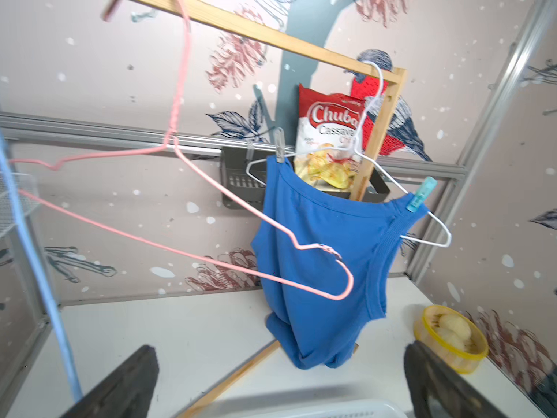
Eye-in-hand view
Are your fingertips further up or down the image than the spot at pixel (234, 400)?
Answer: up
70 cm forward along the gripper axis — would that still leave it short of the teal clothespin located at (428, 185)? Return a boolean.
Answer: false
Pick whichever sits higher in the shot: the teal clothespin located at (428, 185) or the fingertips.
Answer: the teal clothespin located at (428, 185)
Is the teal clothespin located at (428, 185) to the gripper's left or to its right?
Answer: right
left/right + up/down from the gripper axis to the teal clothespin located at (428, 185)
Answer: right: 23.5 cm, then down: 4.6 cm
